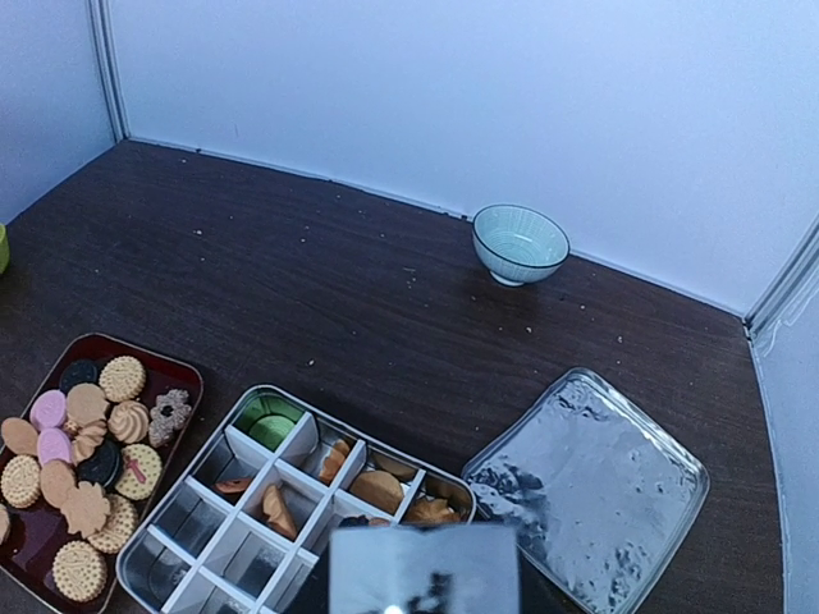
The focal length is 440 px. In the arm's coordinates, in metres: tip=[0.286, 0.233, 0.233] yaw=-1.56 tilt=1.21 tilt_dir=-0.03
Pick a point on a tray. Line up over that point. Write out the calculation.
Tray: pixel (202, 555)
Where the gripper would land: (387, 612)
Offset right in the picture: about -0.117 m
Offset up in the picture: about 0.017 m
Picture right, in the arm's axes = (cos(yaw), sin(yaw)) = (cos(-1.56), sin(-1.56)) = (0.011, -1.000)
Picture up, in the arm's axes = (-sin(yaw), cos(yaw)) = (1.000, 0.011)
Move = offset right * picture right + offset up * picture up = -0.117 * (0.011, -1.000) + 0.017 * (1.000, 0.011) = (0.016, 0.117) m
New position = tip + move = (0.286, 0.233) + (0.016, 0.117) = (0.302, 0.350) m
Distance to move = sqrt(0.016^2 + 0.117^2) = 0.118 m
Lined up to begin with (within 0.02 m)? 0.118 >= 0.02, so no
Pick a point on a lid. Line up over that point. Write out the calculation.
Lid: pixel (602, 495)
Where the gripper would land: (387, 612)
Offset right in the picture: about 0.180 m
Offset up in the picture: about 0.089 m
Picture right, in the arm's axes = (cos(yaw), sin(yaw)) = (cos(-1.56), sin(-1.56)) = (0.011, -1.000)
Picture up, in the arm's axes = (-sin(yaw), cos(yaw)) = (1.000, 0.011)
Move = offset right * picture right + offset up * picture up = 0.180 * (0.011, -1.000) + 0.089 * (1.000, 0.011) = (0.091, -0.179) m
New position = tip + move = (0.286, 0.233) + (0.091, -0.179) = (0.377, 0.054) m
Distance to move = sqrt(0.091^2 + (-0.179)^2) = 0.201 m
Lined up to begin with (within 0.02 m)? 0.201 >= 0.02, so no
